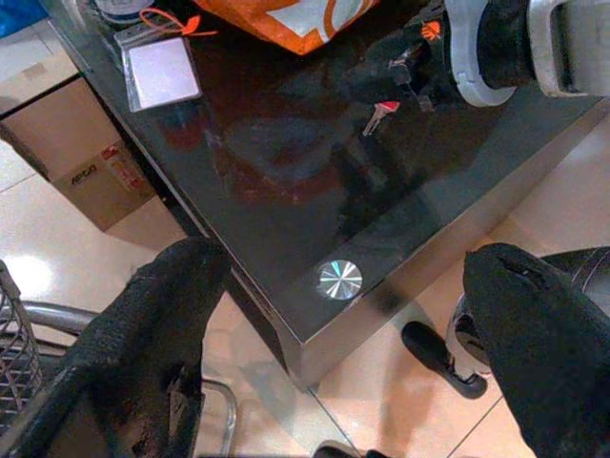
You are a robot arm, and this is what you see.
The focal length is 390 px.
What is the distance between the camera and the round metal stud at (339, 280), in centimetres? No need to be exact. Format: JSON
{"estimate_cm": 27}
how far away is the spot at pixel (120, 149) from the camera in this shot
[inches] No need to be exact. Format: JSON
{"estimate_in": 30}
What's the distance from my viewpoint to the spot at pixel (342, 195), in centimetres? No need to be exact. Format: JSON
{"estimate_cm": 30}
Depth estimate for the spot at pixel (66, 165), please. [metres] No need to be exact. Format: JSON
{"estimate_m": 0.71}
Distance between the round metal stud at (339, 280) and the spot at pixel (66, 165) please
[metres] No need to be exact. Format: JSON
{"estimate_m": 0.66}
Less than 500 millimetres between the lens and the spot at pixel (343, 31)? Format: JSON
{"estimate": true}
